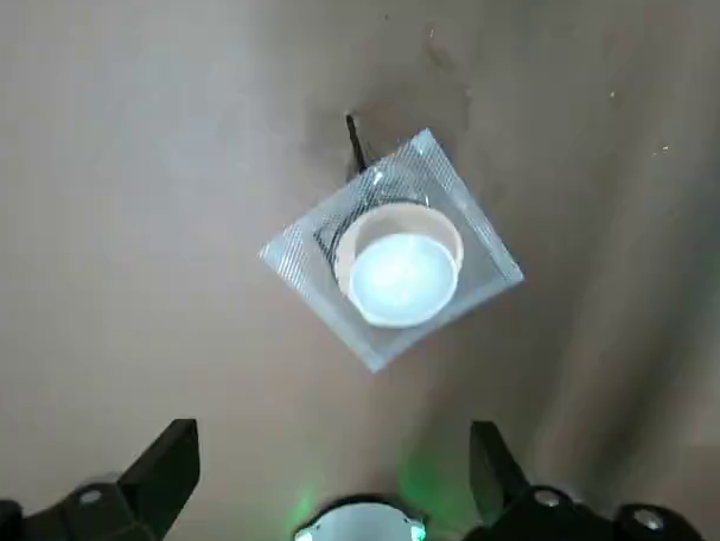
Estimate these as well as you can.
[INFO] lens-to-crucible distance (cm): 26.7
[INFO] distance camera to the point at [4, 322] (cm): 42.6
